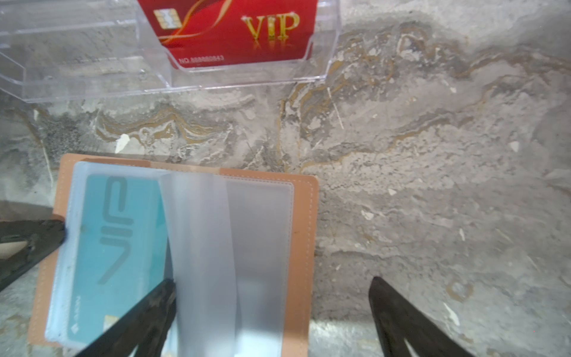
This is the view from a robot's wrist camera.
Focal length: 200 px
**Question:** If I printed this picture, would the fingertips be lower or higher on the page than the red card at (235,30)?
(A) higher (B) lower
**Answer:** (B)

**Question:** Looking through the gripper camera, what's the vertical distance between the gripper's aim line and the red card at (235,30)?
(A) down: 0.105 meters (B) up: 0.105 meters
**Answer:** (B)

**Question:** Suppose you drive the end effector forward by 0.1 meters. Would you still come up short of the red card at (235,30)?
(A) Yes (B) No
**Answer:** (B)

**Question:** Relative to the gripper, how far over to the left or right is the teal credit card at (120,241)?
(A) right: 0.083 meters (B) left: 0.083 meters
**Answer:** (B)

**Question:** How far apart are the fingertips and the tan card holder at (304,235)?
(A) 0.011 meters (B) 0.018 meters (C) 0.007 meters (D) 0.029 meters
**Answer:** (D)

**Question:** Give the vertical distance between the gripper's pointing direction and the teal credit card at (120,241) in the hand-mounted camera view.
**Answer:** up: 0.007 meters

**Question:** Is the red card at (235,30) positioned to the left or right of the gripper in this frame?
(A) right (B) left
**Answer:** (B)

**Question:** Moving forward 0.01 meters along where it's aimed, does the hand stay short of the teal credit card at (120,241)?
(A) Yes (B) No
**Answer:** (A)

